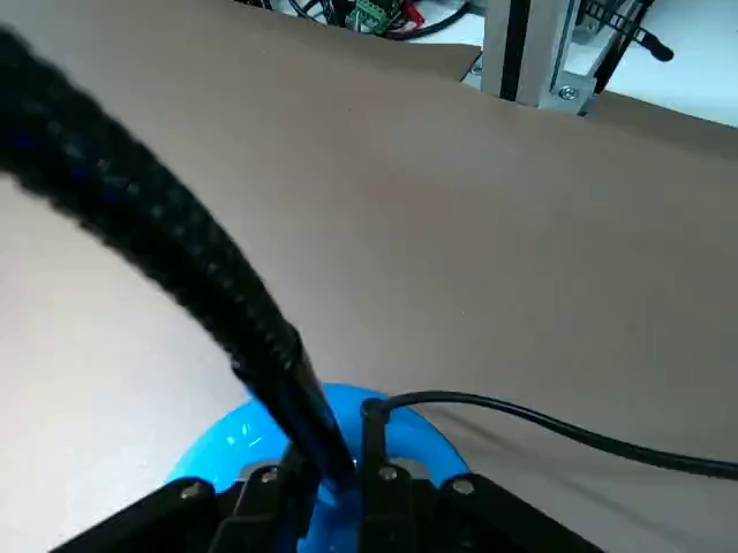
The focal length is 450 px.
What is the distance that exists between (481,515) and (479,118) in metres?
0.249

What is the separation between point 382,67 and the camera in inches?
12.75

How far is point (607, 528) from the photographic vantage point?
0.165 metres

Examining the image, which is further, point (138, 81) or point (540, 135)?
point (138, 81)

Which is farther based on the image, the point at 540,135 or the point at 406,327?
the point at 540,135

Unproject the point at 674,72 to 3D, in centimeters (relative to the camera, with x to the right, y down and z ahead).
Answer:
(19.6, -13.4, 28.6)

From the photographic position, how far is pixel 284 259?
249mm

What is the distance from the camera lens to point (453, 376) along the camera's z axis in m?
0.202

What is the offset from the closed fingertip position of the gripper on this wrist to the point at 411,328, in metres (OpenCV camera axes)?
(0.028, -0.030, 0.061)

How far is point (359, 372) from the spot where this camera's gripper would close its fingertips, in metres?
0.055

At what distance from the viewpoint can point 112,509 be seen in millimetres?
193

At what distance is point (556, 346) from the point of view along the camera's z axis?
0.663 ft

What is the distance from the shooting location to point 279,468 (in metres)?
0.111

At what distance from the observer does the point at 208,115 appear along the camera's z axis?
0.325 metres

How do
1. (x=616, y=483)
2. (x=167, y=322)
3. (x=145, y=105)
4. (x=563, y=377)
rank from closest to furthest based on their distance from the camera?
(x=616, y=483) → (x=563, y=377) → (x=167, y=322) → (x=145, y=105)

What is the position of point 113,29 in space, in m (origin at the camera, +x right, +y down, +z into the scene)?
(-0.239, -0.232, 0.411)

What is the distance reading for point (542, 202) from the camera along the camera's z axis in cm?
24.3

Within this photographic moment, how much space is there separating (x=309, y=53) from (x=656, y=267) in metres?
0.284

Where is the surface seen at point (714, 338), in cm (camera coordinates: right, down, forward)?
(15.1, 2.6, 19.4)

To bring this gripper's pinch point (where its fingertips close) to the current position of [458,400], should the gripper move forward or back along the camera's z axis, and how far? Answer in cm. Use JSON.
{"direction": "forward", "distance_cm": 3.8}

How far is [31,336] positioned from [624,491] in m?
0.300

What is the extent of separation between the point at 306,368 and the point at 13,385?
236mm

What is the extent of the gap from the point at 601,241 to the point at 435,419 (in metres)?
0.125

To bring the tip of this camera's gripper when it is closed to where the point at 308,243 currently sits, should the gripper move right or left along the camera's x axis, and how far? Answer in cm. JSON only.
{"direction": "left", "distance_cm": 2.6}

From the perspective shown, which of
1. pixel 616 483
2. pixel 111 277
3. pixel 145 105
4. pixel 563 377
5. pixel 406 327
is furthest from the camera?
pixel 145 105

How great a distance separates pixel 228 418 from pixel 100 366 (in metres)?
0.093
